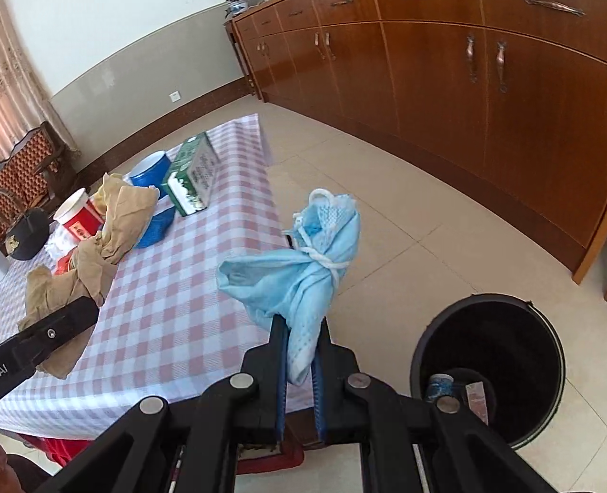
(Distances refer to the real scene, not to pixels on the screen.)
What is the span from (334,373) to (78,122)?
9.761 feet

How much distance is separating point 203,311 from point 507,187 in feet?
2.711

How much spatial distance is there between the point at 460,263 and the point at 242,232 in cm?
64.2

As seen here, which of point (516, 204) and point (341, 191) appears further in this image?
point (341, 191)

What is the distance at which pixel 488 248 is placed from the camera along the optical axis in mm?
707

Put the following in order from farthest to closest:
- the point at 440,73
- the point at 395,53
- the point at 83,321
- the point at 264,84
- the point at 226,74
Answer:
1. the point at 226,74
2. the point at 264,84
3. the point at 395,53
4. the point at 440,73
5. the point at 83,321

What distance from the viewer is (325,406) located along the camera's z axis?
2.75 inches

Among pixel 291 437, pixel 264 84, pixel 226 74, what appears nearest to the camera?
pixel 291 437

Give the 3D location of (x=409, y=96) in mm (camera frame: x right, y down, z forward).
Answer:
(353, -491, 829)

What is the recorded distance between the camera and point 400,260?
0.769 m

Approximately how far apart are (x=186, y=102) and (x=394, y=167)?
7.079 feet

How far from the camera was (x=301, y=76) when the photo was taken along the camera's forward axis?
1.388 m

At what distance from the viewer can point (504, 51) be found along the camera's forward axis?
1.413 ft

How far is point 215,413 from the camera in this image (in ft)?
0.202

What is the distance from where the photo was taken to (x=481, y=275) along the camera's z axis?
2.165 ft

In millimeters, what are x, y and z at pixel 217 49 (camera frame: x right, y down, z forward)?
(-762, -1786, 2134)

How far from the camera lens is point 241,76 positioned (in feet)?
7.859

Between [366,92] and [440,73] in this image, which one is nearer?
[440,73]

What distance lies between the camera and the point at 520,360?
37.4cm

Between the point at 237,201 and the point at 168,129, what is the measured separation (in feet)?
8.506

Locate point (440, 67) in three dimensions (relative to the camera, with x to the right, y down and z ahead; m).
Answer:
(0.386, -0.499, 0.640)

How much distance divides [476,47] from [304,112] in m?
1.269
